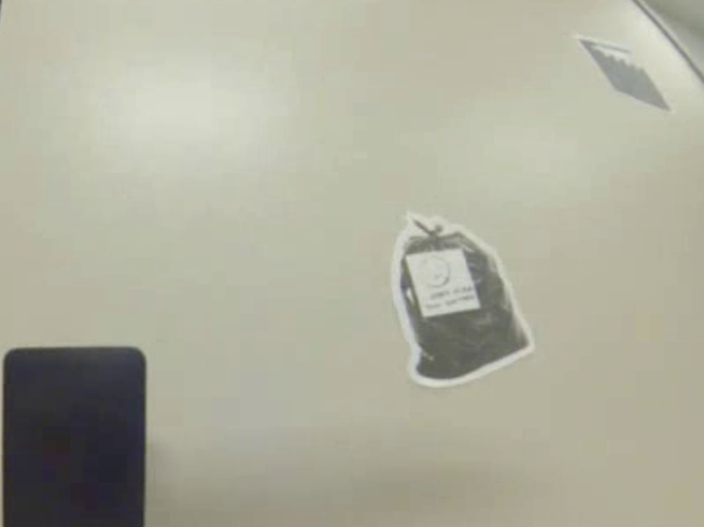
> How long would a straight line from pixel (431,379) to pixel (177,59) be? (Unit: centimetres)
around 14.2 centimetres
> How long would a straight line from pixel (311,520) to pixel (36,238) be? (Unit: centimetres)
around 12.1 centimetres
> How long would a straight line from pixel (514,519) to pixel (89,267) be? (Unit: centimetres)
around 15.3 centimetres
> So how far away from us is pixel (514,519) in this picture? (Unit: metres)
around 0.156 metres
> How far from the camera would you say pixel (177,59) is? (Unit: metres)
around 0.184 metres
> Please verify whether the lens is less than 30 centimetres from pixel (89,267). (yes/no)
yes
